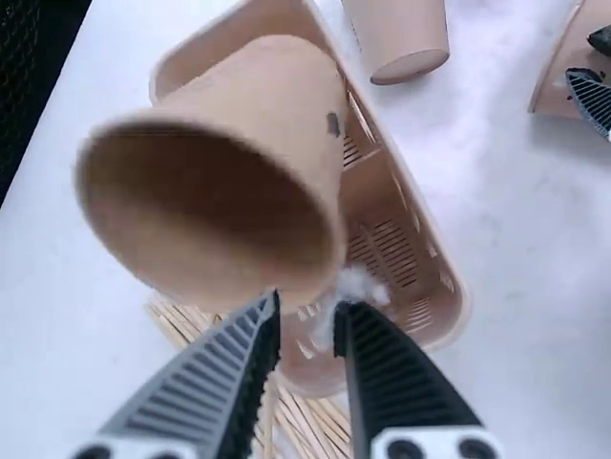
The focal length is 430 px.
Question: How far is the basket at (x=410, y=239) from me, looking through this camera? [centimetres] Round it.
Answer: 29 centimetres

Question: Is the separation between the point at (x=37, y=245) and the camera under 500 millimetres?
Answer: Yes

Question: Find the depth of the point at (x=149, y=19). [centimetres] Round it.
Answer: 37 centimetres

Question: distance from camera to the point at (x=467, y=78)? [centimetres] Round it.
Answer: 30 centimetres

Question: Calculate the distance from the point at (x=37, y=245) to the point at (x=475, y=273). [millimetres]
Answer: 370 millimetres

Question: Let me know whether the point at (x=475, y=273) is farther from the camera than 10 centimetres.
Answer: Yes

